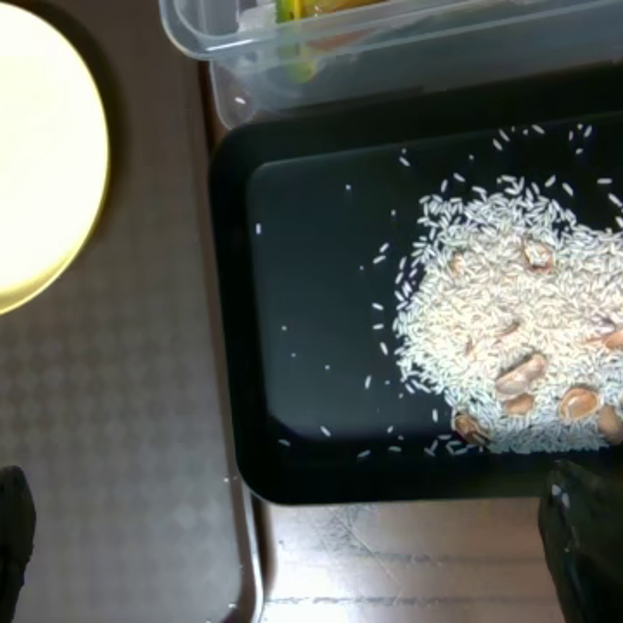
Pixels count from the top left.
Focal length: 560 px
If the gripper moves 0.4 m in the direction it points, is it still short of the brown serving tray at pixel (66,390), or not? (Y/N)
N
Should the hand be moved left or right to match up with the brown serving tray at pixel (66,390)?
left
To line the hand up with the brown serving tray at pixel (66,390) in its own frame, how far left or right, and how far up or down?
left 0.125 m, then down 0.110 m
